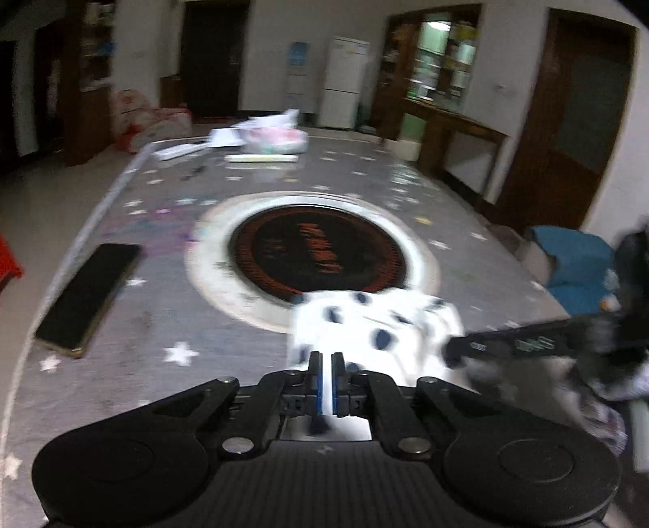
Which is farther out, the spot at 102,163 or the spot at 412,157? The spot at 412,157
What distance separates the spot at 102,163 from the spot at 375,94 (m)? 3.89 meters
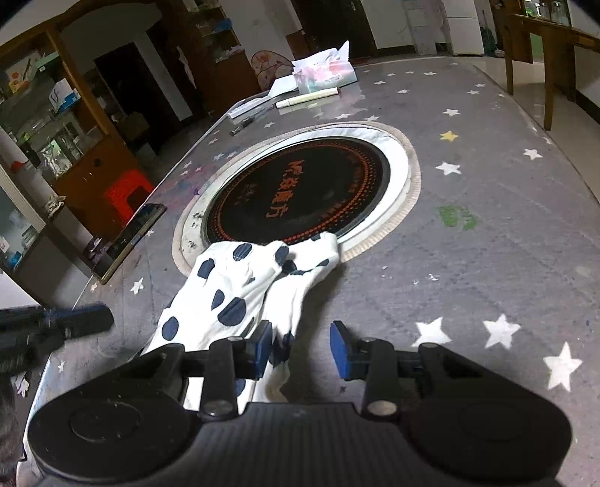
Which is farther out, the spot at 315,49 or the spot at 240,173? The spot at 315,49
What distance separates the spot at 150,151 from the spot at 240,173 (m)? 4.08 meters
